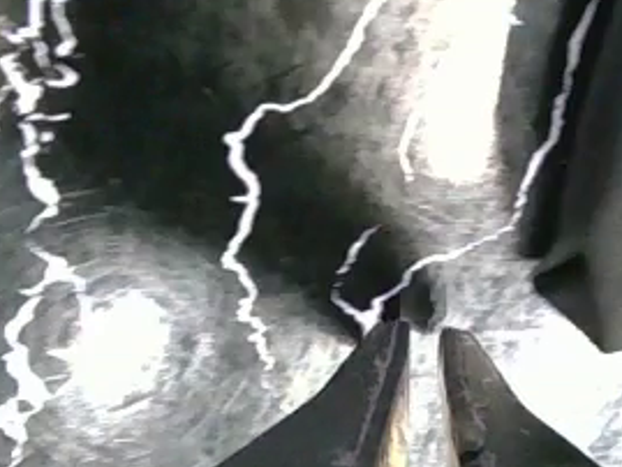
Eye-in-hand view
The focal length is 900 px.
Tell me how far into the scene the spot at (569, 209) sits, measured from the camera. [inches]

Looks like 5.6 in.

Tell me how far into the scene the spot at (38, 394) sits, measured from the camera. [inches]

Looks like 5.4 in.

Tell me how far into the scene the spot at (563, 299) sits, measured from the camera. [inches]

Looks like 6.0 in.

